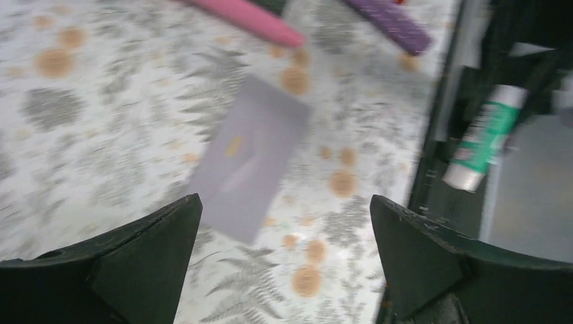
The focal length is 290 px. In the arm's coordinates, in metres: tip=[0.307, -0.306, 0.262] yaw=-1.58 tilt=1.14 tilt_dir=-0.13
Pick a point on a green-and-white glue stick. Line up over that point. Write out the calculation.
Green-and-white glue stick: pixel (492, 124)
Spot straight below the gripper: (236, 225)
Error right in the picture ≈ 0.142 m
Error up in the picture ≈ 0.056 m
Picture right, in the arm's axes = (cos(yaw), sin(yaw)) = (cos(-1.58), sin(-1.58)) = (-0.009, -1.000)
Picture up, in the arm's axes = (-sin(yaw), cos(yaw)) = (1.000, -0.009)
Move = error right × picture right + error up × picture up = 0.142 × (-0.009, -1.000) + 0.056 × (1.000, -0.009) = (0.055, -0.143) m
Target = tip + move = (0.307, -0.306) + (0.055, -0.143) = (0.362, -0.449) m
Distance to move = √(0.055² + (-0.143)²) = 0.153 m
Lined up before moving (within 0.02 m)? 0.153 ≥ 0.02, so no
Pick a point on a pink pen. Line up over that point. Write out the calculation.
Pink pen: pixel (243, 13)
Spot straight below the gripper: (236, 225)
Error right in the picture ≈ -0.009 m (measured parallel to the ground, though from here the point appears right of the landing spot)
Error up in the picture ≈ 0.294 m
Picture right, in the arm's axes = (cos(yaw), sin(yaw)) = (cos(-1.58), sin(-1.58)) = (-0.009, -1.000)
Picture up, in the arm's axes = (-sin(yaw), cos(yaw)) = (1.000, -0.009)
Move = error right × picture right + error up × picture up = -0.009 × (-0.009, -1.000) + 0.294 × (1.000, -0.009) = (0.294, 0.006) m
Target = tip + move = (0.307, -0.306) + (0.294, 0.006) = (0.601, -0.300) m
Distance to move = √(0.294² + 0.006²) = 0.294 m
Lined up before moving (within 0.02 m)? 0.294 ≥ 0.02, so no
